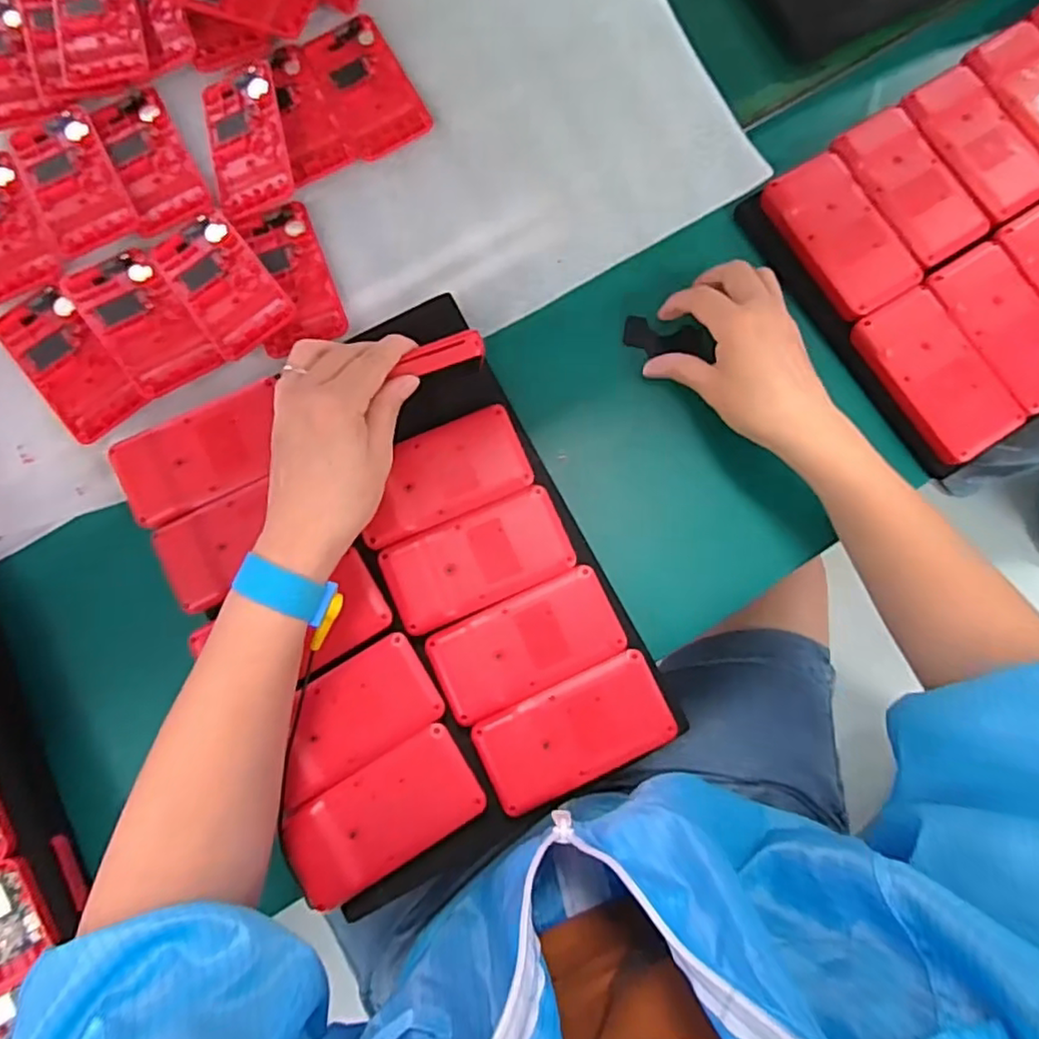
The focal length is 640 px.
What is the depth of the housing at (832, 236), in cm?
47.5
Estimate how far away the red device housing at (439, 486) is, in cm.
44.2
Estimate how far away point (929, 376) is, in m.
0.444
